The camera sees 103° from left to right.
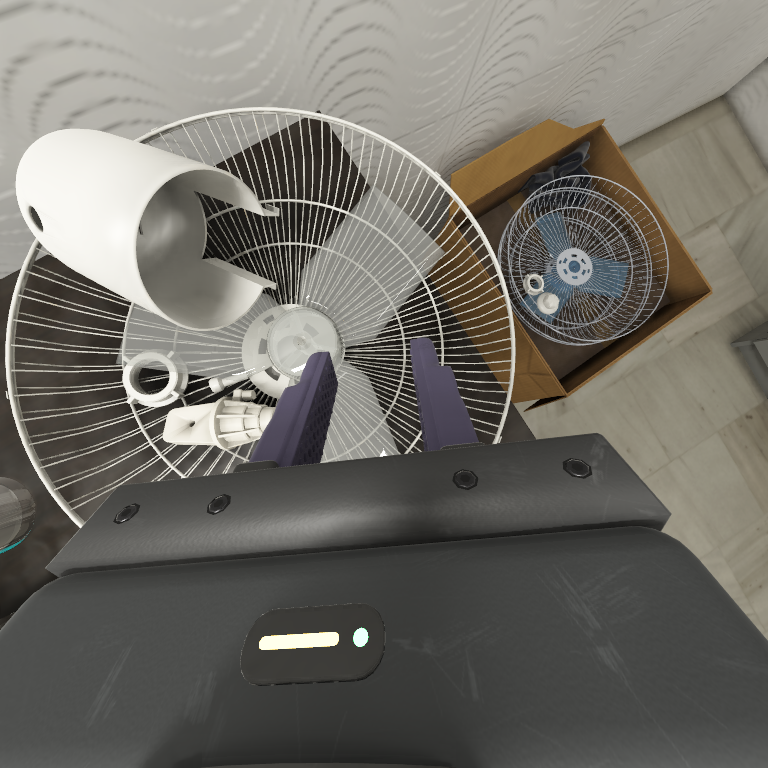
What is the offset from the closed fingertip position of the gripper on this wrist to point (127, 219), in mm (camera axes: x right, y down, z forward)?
(-134, -79, 13)

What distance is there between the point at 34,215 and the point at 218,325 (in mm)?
136

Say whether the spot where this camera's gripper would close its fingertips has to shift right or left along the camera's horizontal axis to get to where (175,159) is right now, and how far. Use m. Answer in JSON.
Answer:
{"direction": "left", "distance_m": 0.119}

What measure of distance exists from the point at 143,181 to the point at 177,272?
13.2 cm

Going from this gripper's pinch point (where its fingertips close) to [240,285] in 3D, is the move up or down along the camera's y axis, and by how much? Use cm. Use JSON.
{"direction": "up", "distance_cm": 7.8}

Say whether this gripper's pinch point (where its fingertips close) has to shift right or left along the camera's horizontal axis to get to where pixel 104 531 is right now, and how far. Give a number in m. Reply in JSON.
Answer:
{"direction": "left", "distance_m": 0.051}

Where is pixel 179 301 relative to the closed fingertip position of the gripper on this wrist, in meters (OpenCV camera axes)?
(-0.170, -0.060, 0.108)

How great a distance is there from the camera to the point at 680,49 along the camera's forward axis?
0.775m

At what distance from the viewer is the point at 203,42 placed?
12.08 inches

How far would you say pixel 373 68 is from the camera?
16.51 inches

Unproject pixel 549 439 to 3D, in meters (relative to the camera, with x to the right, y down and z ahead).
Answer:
(0.035, 0.012, 0.064)

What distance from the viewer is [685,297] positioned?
0.840 meters

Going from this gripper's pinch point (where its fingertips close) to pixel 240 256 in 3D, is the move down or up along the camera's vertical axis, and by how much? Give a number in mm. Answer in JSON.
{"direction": "up", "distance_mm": 124}

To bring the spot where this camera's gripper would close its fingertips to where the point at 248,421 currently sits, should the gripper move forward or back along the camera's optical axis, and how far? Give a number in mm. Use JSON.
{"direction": "forward", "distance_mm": 103}

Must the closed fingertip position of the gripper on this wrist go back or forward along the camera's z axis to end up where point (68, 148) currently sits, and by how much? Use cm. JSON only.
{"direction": "forward", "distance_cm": 3.2}

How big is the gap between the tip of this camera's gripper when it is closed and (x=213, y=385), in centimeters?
20.1

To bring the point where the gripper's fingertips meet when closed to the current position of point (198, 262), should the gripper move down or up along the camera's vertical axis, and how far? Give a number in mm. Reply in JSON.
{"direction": "up", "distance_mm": 103}

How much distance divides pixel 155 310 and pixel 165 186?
150 mm

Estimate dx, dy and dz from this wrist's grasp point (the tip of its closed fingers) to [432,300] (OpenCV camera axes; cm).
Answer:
(5.6, -7.5, 15.9)

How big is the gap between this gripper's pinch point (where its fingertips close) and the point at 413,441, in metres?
0.168
